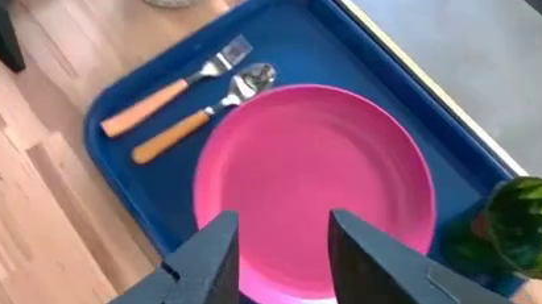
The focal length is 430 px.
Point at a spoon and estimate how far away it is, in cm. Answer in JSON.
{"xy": [253, 79], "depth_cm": 51.5}
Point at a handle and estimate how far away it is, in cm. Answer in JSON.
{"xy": [115, 125], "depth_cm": 48.9}
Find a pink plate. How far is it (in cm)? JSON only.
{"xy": [309, 153], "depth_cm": 49.1}
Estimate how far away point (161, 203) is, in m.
0.474
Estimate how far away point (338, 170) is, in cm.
48.6
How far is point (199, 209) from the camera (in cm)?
43.9
